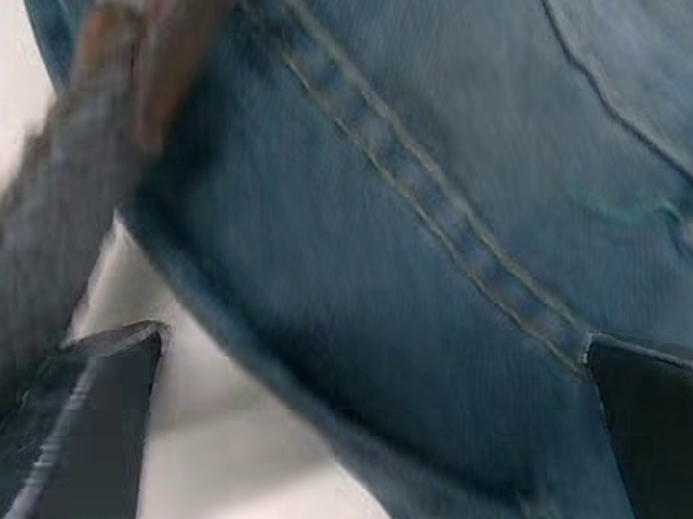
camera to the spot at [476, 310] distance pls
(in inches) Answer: 4.3 inches
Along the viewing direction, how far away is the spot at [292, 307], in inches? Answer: 4.1 inches
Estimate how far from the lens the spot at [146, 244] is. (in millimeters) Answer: 100 millimeters
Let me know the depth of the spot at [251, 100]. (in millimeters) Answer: 104 millimeters
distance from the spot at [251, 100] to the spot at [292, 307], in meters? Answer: 0.034 meters
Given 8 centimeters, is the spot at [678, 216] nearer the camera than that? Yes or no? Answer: No
